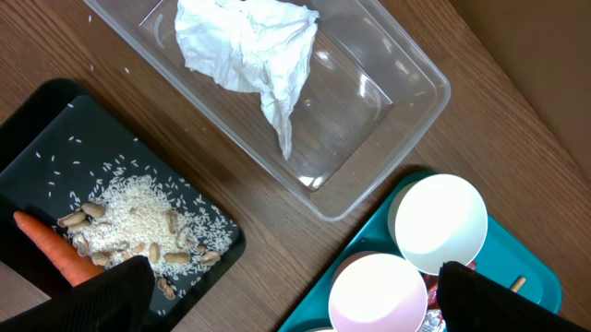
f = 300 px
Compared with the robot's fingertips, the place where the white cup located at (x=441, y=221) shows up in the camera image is higher.
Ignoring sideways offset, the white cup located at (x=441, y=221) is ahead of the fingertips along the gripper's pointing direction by 23.4 centimetres.
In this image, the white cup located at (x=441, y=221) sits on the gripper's right.
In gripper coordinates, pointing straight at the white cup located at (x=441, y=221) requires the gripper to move down.
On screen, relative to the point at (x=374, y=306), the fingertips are higher.
